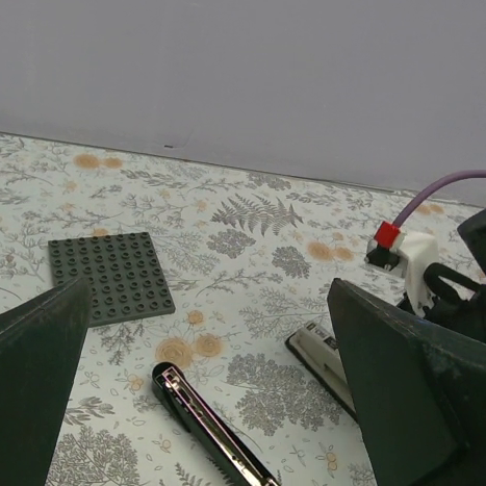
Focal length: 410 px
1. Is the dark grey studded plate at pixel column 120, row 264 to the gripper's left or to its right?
left
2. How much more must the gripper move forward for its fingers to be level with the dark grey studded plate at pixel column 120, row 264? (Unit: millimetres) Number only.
212
